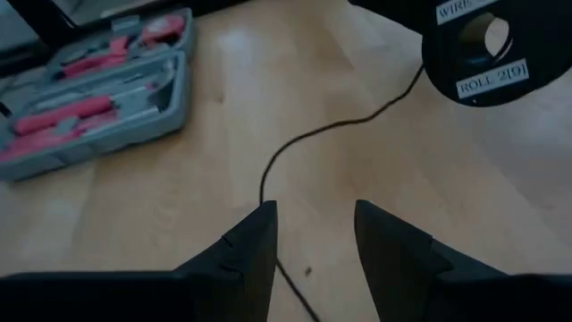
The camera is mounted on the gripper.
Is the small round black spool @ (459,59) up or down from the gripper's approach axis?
Up

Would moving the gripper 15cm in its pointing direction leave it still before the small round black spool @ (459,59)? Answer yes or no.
No

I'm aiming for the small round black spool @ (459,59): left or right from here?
Right

